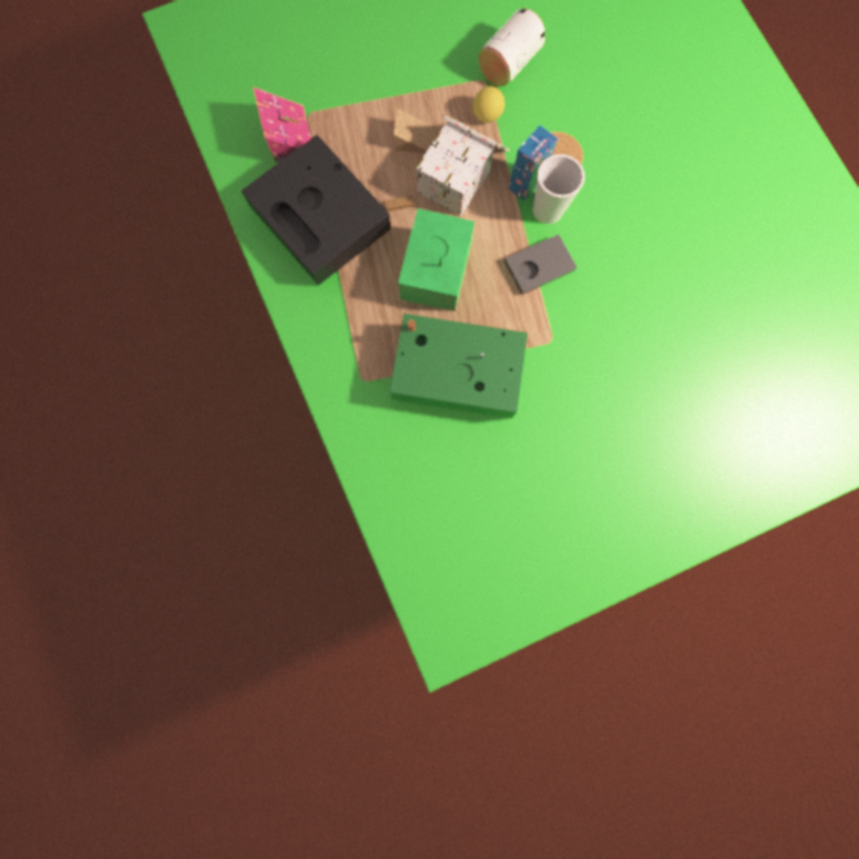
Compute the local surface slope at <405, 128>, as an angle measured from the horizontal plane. Roughly 30°
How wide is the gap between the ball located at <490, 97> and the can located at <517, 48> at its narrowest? Roughly 31 millimeters
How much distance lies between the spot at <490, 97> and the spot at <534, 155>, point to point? Roughly 172 millimeters
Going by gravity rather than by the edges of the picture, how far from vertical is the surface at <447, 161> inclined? Roughly 90°
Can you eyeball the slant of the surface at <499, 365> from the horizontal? Roughly 0°
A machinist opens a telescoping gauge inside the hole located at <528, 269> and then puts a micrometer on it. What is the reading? Roughly 35 millimeters
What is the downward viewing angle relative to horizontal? Roughly 81°
